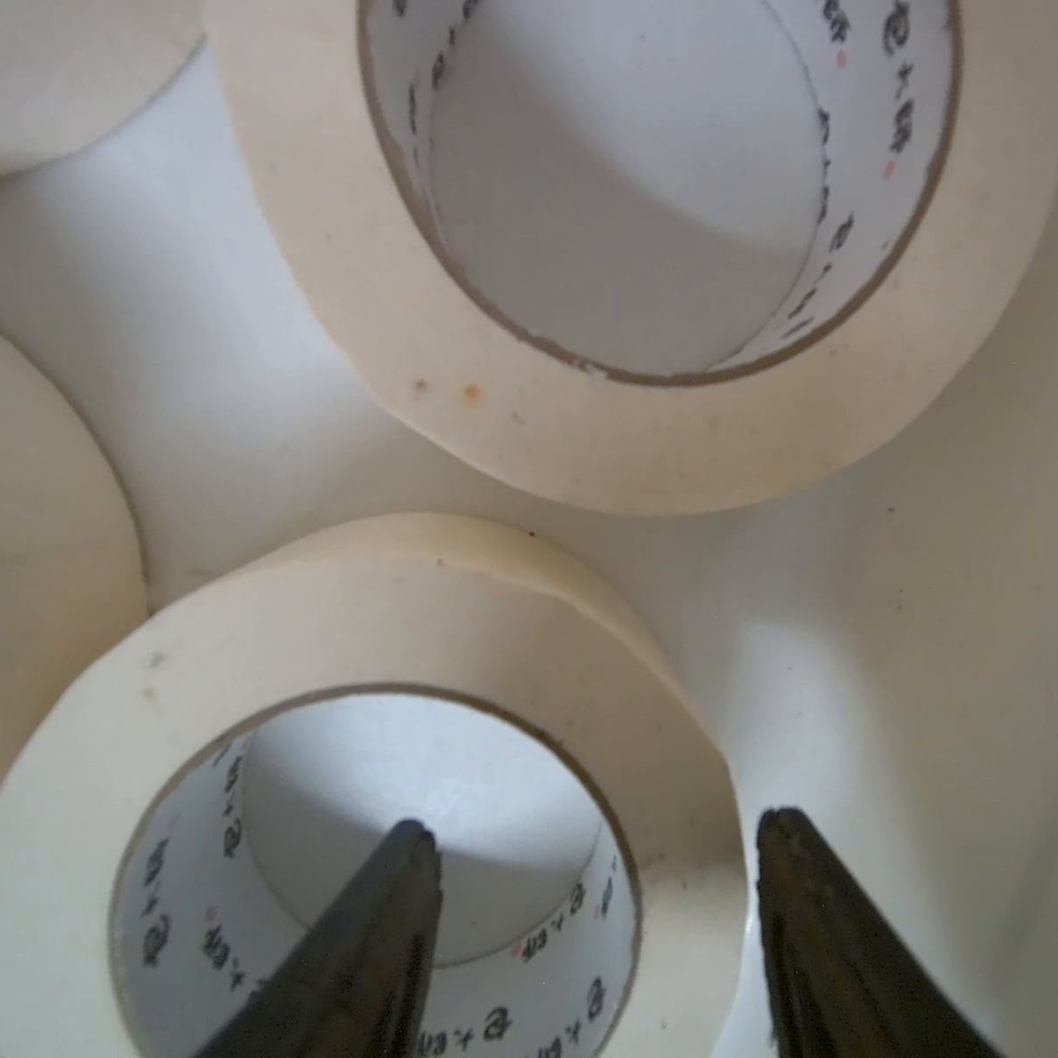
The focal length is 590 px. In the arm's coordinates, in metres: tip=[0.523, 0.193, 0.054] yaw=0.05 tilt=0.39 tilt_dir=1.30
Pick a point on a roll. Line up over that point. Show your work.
Roll: at (131, 942)
Spot straight below the gripper: (567, 743)
Gap right in the image: about -0.070 m
Gap up in the image: about -0.010 m
Image right, in the arm's axes = (cos(yaw), sin(yaw)) = (cos(0.05), sin(0.05)) = (0.999, 0.050)
Image up, in the arm's axes = (-sin(yaw), cos(yaw)) = (-0.050, 0.999)
Move = gap right * image right + gap up * image up = -0.070 * (0.999, 0.050) + (-0.010) * (-0.050, 0.999) = (-0.069, -0.013) m
Goal = tip + move = (0.523, 0.193) + (-0.069, -0.013) = (0.454, 0.180) m
Distance to move = sqrt((-0.069)^2 + (-0.013)^2) = 0.070 m
Already lined up (within 0.02 m)? 0.070 >= 0.02, so no
